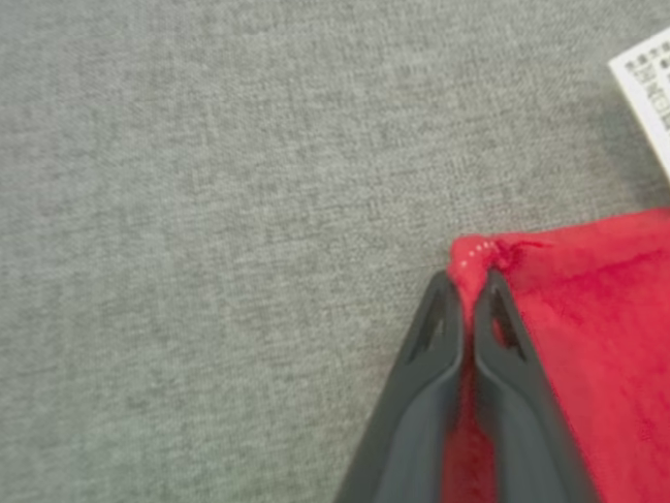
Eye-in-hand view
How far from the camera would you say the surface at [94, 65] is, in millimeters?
122 millimeters
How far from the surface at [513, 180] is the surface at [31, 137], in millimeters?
99 millimeters
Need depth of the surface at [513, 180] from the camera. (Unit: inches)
3.8 inches
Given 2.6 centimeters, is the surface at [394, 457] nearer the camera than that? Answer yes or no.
No
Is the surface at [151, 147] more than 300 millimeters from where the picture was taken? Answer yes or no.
No
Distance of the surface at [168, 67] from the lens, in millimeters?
118 millimeters
